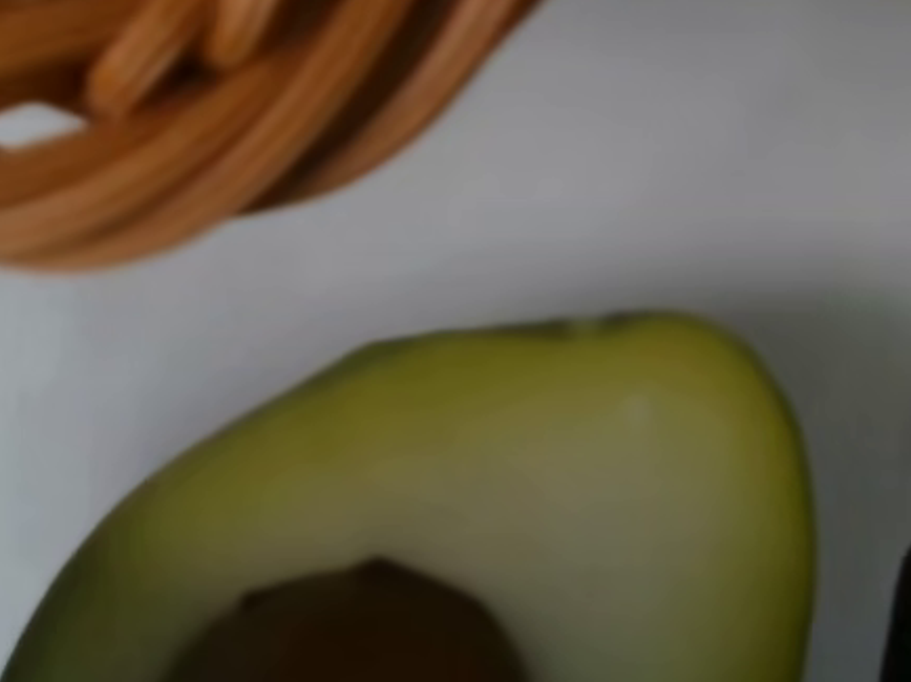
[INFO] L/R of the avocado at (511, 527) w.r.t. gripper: right
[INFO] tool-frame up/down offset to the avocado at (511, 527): 8mm up
